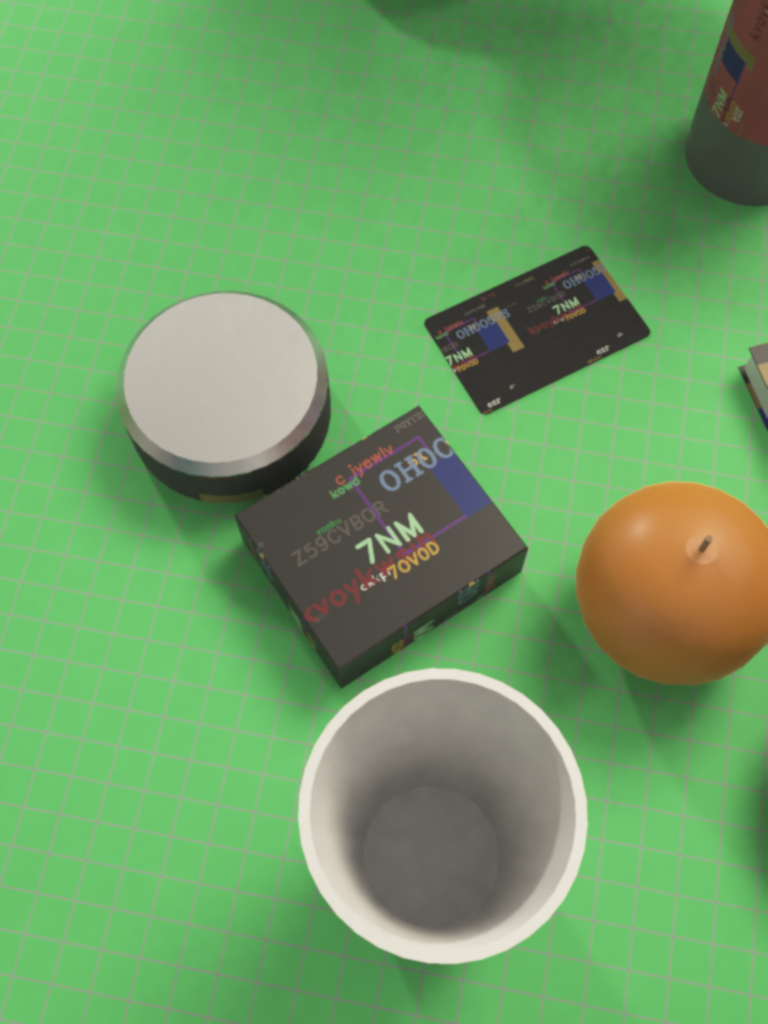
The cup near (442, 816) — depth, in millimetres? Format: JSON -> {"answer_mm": 420}
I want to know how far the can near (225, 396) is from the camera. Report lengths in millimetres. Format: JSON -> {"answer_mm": 454}
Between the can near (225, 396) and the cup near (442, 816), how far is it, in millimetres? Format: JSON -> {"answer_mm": 181}
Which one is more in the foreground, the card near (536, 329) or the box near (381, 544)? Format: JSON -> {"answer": "box"}
